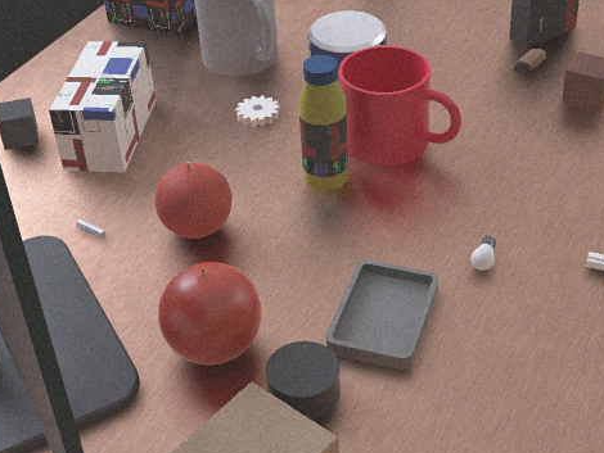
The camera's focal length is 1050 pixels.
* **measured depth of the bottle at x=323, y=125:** 928mm
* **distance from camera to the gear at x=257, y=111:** 1067mm
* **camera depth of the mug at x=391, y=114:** 961mm
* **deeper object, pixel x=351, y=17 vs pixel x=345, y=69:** Pixel x=351, y=17
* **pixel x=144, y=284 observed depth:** 892mm
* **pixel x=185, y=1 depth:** 1206mm
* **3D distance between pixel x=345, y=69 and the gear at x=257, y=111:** 115mm
